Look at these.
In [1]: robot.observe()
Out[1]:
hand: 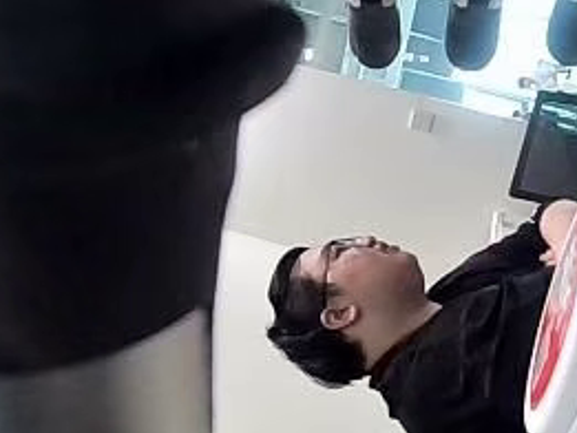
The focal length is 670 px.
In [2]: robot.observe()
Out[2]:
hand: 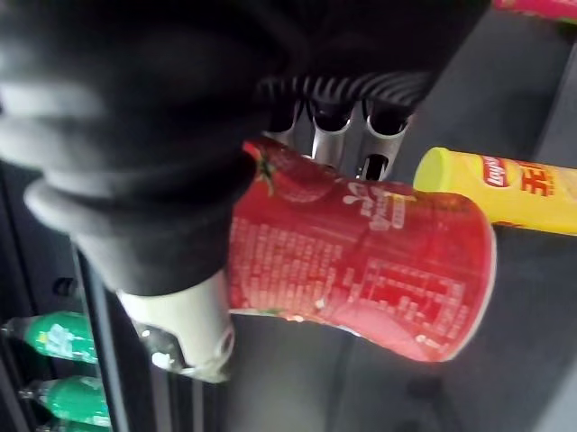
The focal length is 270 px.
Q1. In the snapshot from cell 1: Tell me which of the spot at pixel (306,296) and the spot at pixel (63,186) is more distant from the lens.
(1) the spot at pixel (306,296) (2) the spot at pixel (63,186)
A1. (1)

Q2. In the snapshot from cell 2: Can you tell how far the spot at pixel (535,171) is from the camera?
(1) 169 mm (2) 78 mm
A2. (1)

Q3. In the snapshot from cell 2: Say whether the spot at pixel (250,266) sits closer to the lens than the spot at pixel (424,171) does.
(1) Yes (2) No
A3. (1)

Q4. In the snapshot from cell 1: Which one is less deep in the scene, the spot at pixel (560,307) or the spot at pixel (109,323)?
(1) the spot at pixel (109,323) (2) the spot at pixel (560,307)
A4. (1)

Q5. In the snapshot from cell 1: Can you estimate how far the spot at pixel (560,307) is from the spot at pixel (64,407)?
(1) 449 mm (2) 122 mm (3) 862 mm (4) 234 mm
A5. (2)

